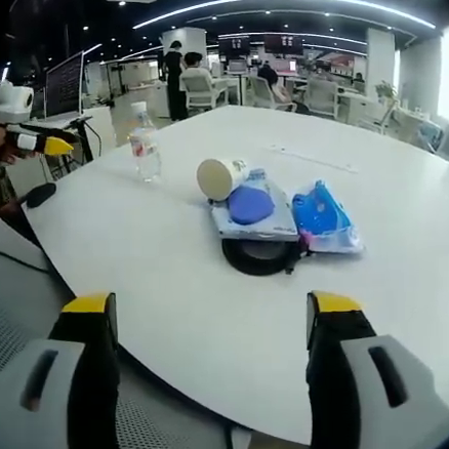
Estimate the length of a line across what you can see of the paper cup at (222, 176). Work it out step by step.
True span ≈ 6.8 cm
Edges: (222, 159), (222, 200)
Apparent span = 200 - 159 = 41 px
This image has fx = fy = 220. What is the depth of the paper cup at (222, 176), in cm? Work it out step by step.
Depth = focal length * true span / apparent span = 220 * 6.8 / 41 = 36.5 cm
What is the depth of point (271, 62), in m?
2.793
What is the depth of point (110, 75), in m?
4.668
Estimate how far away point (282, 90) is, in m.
2.270
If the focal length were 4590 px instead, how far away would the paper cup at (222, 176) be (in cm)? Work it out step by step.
Depth = focal length * true span / apparent span = 4590 * 6.8 / 41 = 761.3 cm
